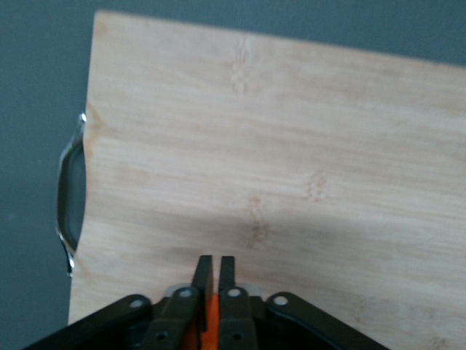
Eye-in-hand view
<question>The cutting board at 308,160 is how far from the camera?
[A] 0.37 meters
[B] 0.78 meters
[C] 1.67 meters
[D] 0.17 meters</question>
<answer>D</answer>
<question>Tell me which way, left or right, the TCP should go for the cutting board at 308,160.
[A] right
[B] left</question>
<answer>A</answer>
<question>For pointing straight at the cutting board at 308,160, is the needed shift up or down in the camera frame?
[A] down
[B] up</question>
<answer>B</answer>
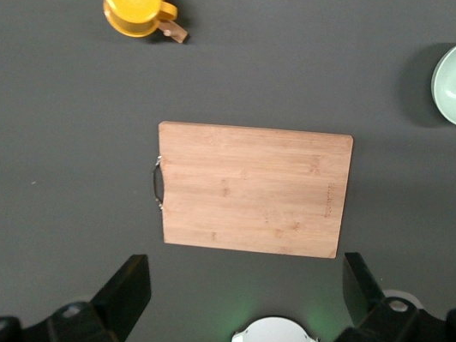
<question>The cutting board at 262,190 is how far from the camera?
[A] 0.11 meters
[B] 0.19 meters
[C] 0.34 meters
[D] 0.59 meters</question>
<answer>D</answer>
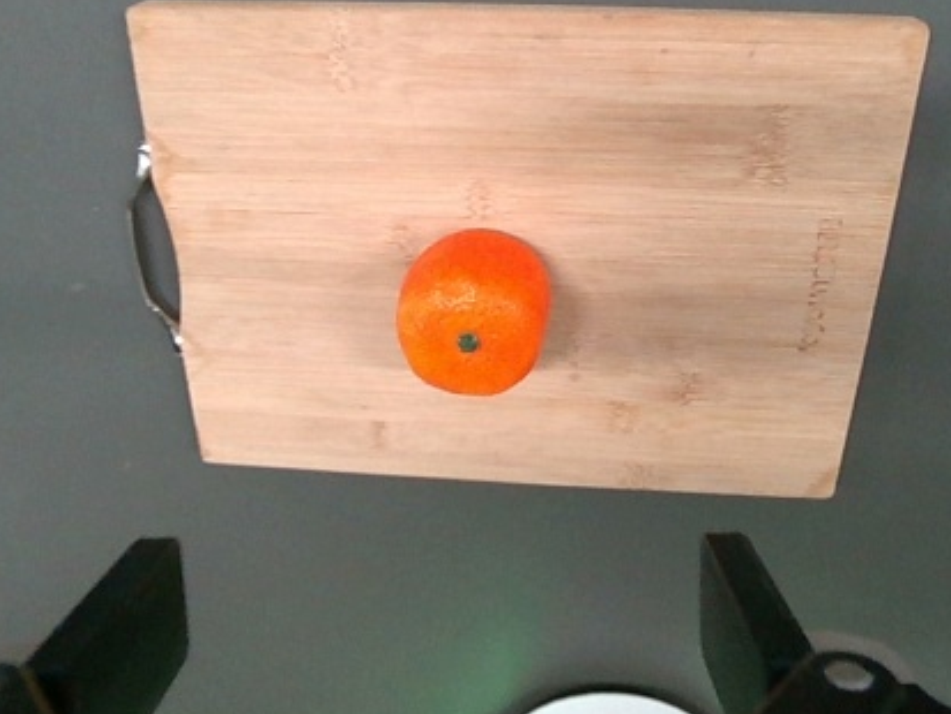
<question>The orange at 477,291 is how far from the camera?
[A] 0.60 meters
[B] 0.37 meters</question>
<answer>B</answer>
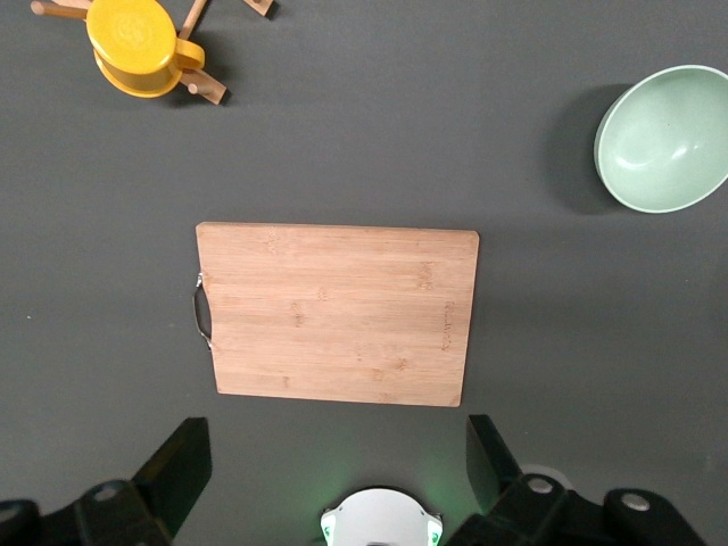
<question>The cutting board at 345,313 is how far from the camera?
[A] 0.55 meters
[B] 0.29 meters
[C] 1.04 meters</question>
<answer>A</answer>
